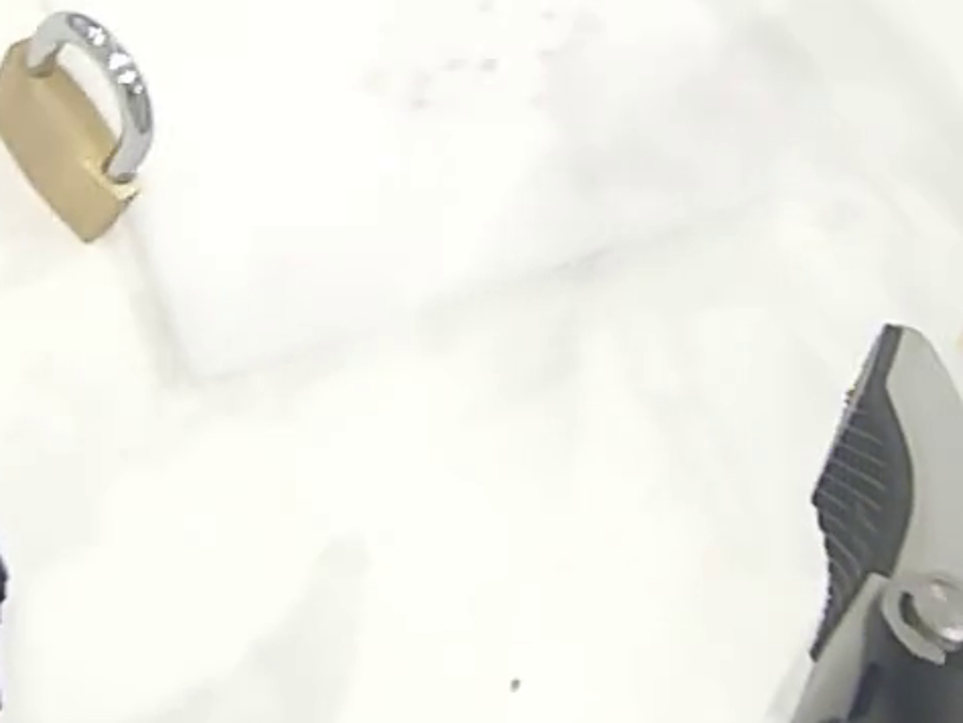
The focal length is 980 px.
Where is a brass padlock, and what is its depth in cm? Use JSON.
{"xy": [78, 163], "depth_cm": 22.8}
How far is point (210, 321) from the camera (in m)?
0.26
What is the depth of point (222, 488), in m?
0.25
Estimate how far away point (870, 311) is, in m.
0.43
